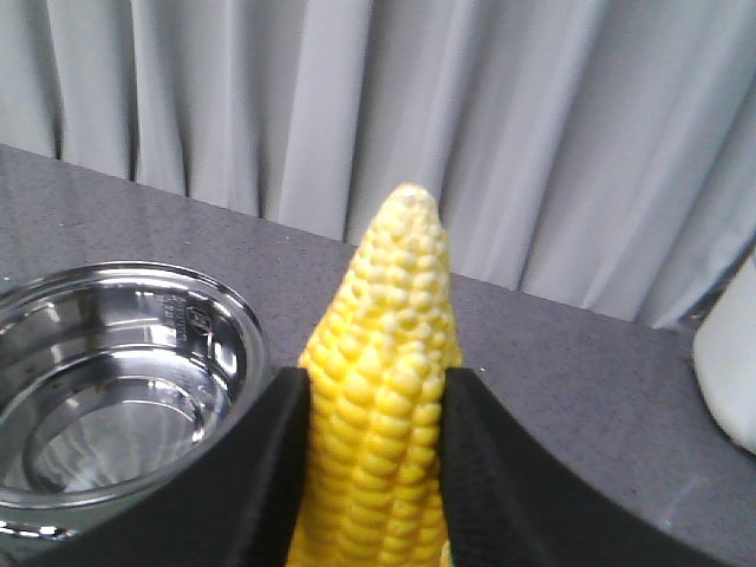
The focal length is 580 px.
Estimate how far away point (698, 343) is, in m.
0.652
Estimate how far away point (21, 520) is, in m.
0.325
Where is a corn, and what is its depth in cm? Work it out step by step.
Pixel: (382, 347)
Endpoints: (310, 373), (443, 380)
Apparent span = √((443 − 310)² + (380 − 373)²) = 133 px
Physical span ≈ 2.5 cm
Distance from the camera = focal length × physical span ÷ apparent span = 580 × 2.5 ÷ 133 = 10.9 cm
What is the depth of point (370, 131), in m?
0.729
